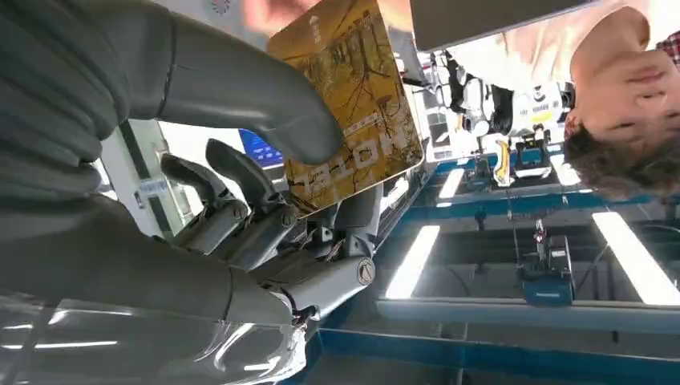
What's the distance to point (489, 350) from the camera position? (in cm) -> 198.3cm
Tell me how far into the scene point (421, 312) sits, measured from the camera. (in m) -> 2.476m
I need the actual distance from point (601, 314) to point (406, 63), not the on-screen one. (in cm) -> 260.5cm
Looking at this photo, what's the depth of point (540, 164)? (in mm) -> 1950mm
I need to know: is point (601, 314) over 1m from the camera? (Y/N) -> Y
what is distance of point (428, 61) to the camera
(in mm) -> 3842mm
